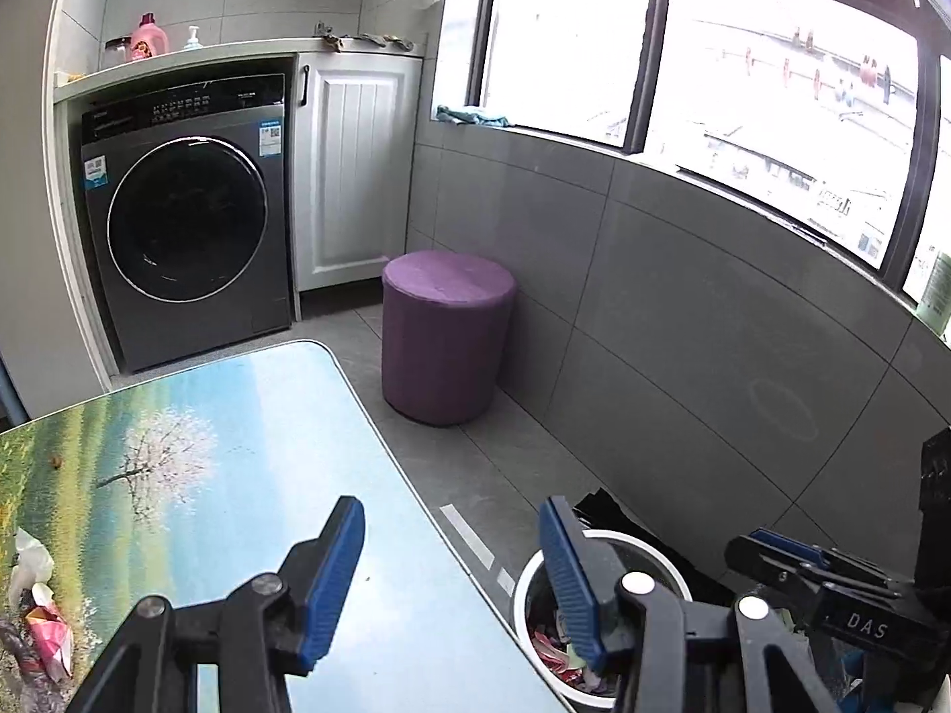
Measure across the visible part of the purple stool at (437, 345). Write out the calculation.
Actual size ≈ 43.9 cm
Opposite edges: (422, 424), (455, 252)
Size in the image = √((455 − 422)² + (424 − 252)²) = 175 px
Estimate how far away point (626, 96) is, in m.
0.69
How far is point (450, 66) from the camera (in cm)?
96.4
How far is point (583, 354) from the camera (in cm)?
87.7
